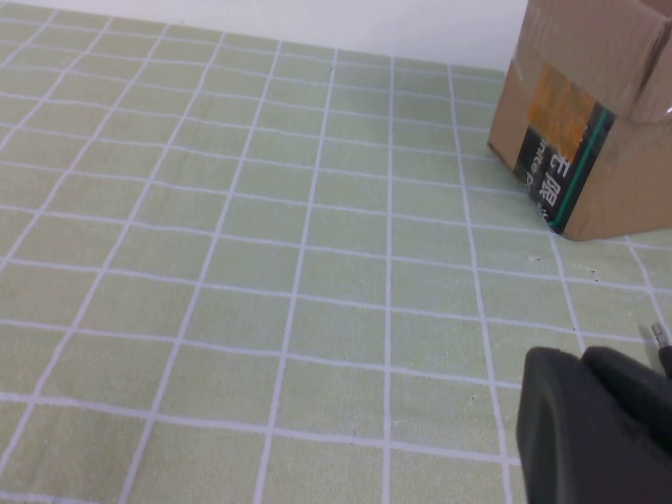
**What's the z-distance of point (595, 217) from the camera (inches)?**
14.2 in

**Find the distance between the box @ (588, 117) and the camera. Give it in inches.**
13.1 in

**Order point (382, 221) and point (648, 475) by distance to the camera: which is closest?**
Point (648, 475)

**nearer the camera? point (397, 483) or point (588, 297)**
Point (397, 483)

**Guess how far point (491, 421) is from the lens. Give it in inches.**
10.8 in

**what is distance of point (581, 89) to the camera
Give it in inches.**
13.1 in

